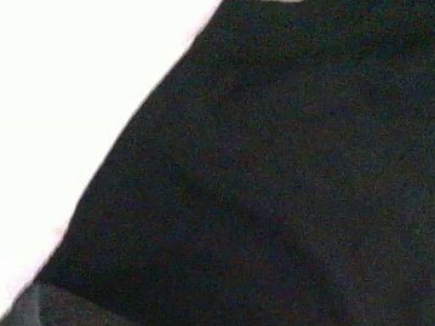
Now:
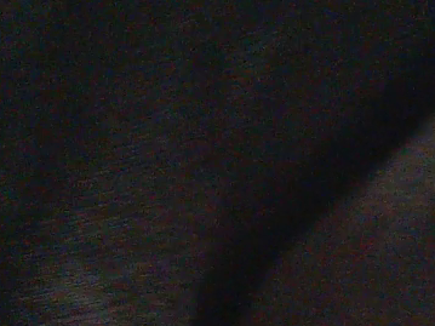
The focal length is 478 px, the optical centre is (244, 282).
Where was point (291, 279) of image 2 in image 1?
[311, 256]
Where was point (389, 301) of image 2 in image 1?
[350, 270]
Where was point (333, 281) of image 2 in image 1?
[327, 258]
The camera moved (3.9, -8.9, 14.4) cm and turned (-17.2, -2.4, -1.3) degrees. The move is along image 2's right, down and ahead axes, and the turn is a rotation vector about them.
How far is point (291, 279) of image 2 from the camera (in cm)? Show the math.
Same point in image 1: (311, 256)
Lens distortion: small
Without the rotation = (311, 256) rotated by (17.2, 2.4, 1.3) degrees = (339, 106)
Shift in y = 106 - 279 = -173 px
Pixels from centre = 106 - 282 = -176 px
Depth = (focal length * move down - pixels from centre * move ahead) / shift = (478 * (-8.9) - (-176) * 14.4) / (-173) = (-4254.2 - (-2534.4)) / (-173) = -1719.8 / (-173) = 9.9 cm
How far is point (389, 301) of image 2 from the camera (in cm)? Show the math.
Same point in image 1: (350, 270)
Lens distortion: small
Without the rotation = (350, 270) rotated by (17.2, 2.4, 1.3) degrees = (380, 123)
Shift in y = 123 - 301 = -178 px
Pixels from centre = 123 - 282 = -159 px
Depth = (focal length * move down - pixels from centre * move ahead) / shift = (478 * (-8.9) - (-159) * 14.4) / (-178) = (-4254.2 - (-2289.6)) / (-178) = -1964.6 / (-178) = 11.0 cm
